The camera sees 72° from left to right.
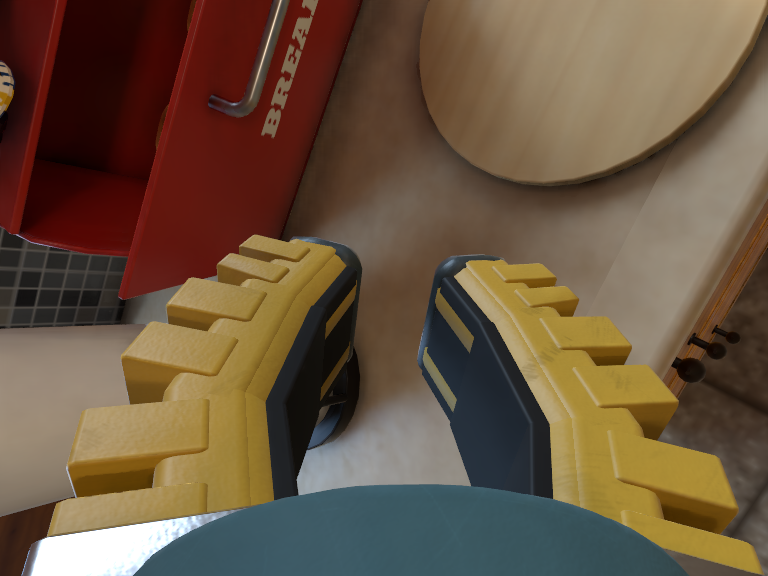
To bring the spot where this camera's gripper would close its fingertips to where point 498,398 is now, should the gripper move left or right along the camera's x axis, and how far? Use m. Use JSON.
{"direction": "right", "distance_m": 0.018}

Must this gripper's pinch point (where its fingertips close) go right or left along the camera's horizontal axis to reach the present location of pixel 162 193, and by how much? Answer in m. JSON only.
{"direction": "left", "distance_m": 0.147}

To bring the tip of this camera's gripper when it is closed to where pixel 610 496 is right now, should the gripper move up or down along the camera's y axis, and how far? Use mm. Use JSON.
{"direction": "down", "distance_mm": 17}

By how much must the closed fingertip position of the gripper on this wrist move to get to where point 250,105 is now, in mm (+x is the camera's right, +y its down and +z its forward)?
(-89, -129, 227)

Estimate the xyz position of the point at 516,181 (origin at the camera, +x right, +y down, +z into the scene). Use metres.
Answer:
(0.101, -0.081, 0.402)

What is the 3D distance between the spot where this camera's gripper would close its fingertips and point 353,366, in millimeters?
388

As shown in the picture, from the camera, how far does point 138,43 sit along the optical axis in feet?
2.041

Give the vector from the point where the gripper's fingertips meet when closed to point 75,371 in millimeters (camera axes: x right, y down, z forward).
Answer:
(-193, 42, 208)

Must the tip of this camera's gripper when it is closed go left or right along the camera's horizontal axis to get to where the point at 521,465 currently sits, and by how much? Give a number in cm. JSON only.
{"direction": "right", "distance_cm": 1.9}

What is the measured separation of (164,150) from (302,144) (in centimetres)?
20.2

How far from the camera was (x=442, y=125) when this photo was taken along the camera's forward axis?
441mm

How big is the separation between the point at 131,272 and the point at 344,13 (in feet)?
0.995

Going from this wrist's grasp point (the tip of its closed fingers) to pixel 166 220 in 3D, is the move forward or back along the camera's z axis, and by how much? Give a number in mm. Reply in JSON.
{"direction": "forward", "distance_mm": 244}

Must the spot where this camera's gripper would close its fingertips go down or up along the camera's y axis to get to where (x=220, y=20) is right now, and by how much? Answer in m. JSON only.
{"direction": "up", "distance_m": 0.175}

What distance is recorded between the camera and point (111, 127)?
642mm

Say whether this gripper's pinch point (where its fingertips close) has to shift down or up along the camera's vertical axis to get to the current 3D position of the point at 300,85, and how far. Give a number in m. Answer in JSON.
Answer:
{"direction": "up", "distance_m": 0.187}

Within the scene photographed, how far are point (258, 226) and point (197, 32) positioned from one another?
211mm

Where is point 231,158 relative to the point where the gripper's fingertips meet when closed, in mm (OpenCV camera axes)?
(-119, -109, 288)

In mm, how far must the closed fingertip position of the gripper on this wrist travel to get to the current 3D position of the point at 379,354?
378

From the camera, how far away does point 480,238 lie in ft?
1.420
